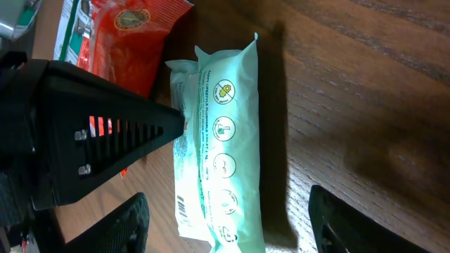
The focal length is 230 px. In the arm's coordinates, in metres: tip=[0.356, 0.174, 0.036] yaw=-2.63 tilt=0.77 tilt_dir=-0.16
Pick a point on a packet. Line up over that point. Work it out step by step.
Packet: at (216, 147)
Going straight down, the gripper lands at: (256, 194)
Offset right in the image ≈ -0.018 m
Offset up in the image ≈ 0.024 m
Image right, in the arm's axes = (cos(yaw), sin(yaw)) = (cos(-2.63), sin(-2.63)) = (-0.872, -0.490)
Image up, in the arm's axes = (-sin(yaw), cos(yaw)) = (0.490, -0.872)
Move = offset right × image right + offset up × image up = -0.018 × (-0.872, -0.490) + 0.024 × (0.490, -0.872) = (0.027, -0.012) m
Goal = tip + move = (0.356, 0.174) + (0.027, -0.012) = (0.383, 0.162) m
Length of the move = √(0.027² + (-0.012)²) = 0.030 m
Lined up before moving (within 0.02 m)? 0.030 ≥ 0.02, so no
